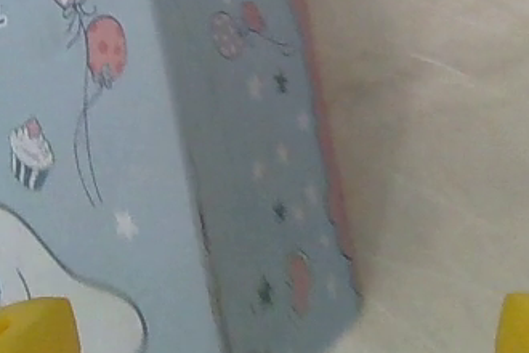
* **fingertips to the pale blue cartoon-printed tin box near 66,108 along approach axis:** 2 inches.
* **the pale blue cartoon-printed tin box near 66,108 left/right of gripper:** Left.
